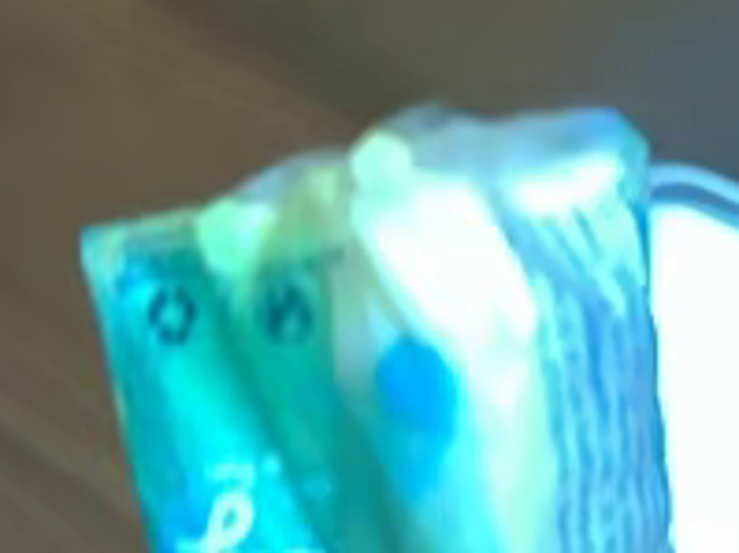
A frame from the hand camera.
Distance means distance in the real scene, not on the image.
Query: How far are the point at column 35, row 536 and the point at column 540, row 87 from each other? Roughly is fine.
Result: About 0.20 m.
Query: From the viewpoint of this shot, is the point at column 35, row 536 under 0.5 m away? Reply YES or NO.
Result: YES.
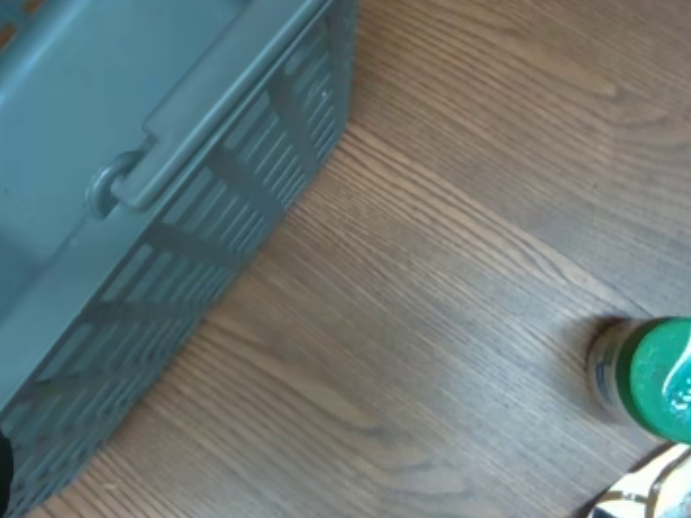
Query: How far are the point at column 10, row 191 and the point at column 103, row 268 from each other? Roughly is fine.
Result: About 0.30 m.
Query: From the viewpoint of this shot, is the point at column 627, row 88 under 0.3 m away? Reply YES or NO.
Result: NO.
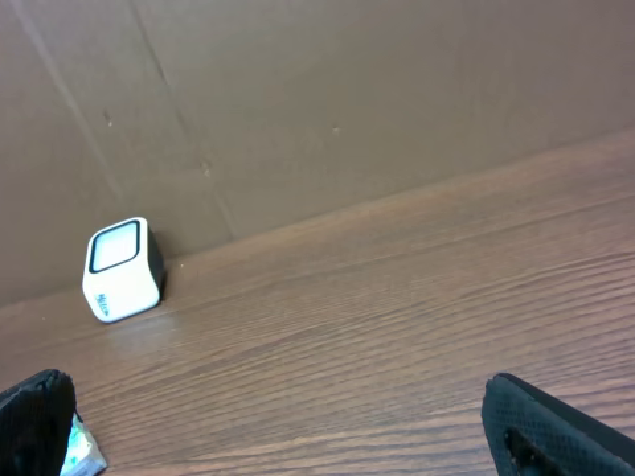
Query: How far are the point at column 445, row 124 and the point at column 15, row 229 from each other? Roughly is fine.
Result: About 0.67 m.
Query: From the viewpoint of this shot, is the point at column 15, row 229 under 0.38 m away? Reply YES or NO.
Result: NO.
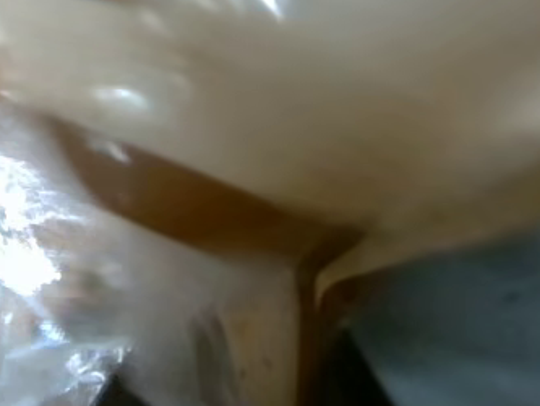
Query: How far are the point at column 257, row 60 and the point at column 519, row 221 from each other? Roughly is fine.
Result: About 0.05 m.
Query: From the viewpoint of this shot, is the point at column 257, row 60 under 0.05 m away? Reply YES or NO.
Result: NO.
